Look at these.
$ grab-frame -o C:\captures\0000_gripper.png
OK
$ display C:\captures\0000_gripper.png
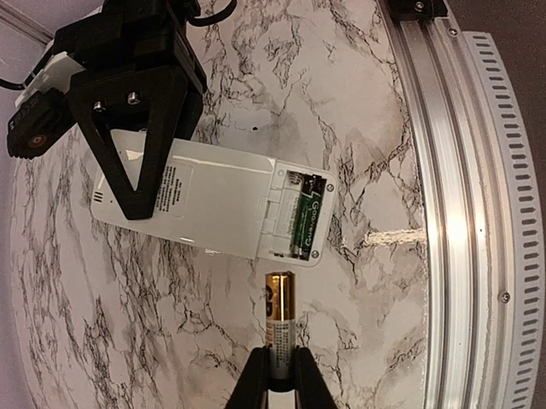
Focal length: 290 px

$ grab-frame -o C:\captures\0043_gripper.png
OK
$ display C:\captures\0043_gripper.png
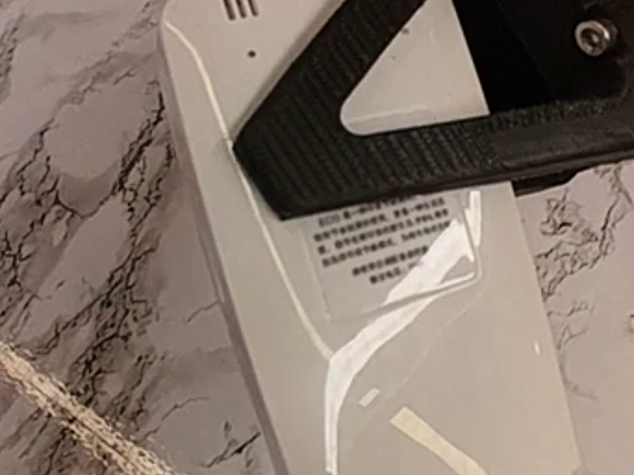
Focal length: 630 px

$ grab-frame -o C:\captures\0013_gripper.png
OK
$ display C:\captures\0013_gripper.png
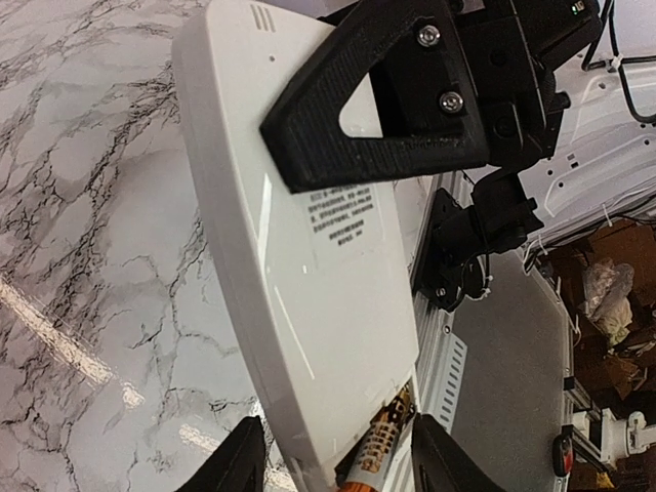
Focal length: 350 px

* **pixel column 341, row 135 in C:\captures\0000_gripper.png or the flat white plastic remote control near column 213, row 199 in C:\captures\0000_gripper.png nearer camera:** the flat white plastic remote control near column 213, row 199 in C:\captures\0000_gripper.png
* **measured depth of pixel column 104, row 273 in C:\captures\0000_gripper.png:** 0.32 m
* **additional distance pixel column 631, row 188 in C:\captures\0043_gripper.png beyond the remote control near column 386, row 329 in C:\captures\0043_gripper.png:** 0.23 m
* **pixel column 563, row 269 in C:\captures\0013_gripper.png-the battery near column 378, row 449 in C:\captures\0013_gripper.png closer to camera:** the battery near column 378, row 449 in C:\captures\0013_gripper.png
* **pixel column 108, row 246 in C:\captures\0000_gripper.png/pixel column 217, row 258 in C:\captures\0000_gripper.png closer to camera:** pixel column 217, row 258 in C:\captures\0000_gripper.png
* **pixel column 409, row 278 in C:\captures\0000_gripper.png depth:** 0.23 m
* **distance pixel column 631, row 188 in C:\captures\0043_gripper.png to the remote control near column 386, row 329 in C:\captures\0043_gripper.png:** 0.29 m
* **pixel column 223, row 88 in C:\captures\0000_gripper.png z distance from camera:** 0.30 m
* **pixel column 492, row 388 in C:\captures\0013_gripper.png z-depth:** 0.42 m
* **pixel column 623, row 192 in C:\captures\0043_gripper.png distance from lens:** 0.33 m
